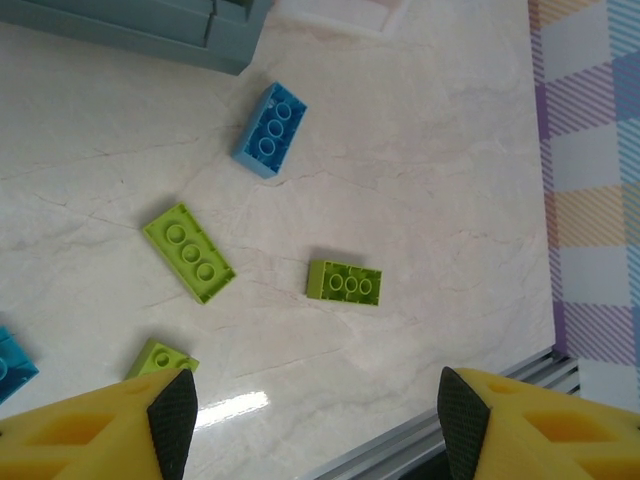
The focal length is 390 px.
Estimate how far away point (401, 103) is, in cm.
39.9
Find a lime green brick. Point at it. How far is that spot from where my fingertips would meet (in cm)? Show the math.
Where the fingertips would meet: pixel (317, 389), depth: about 9.3 cm
Lime green brick: pixel (338, 282), depth: about 32.0 cm
Ahead = object depth - fingertip depth = 32.0 - 9.3 = 22.7 cm
Right of the fingertips: about 1.9 cm
Down from the fingertips: about -0.2 cm
Distance = sqrt(ahead^2 + right^2 + down^2) = sqrt(22.7^2 + 1.9^2 + (-0.2)^2) = 22.8 cm
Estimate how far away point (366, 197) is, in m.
0.37
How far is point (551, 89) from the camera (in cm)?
61.4
